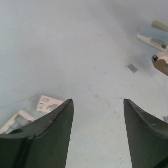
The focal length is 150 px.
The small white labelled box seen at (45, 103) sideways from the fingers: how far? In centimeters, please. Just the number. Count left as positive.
9.9
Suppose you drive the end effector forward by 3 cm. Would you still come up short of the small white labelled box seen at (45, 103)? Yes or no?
yes
